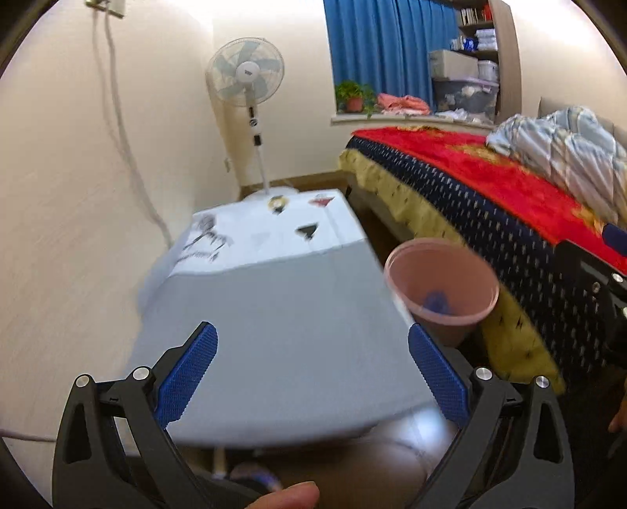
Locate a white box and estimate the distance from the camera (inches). (270, 226), 25.1 inches
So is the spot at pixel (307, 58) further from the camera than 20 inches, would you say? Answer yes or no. Yes
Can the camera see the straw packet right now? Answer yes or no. No
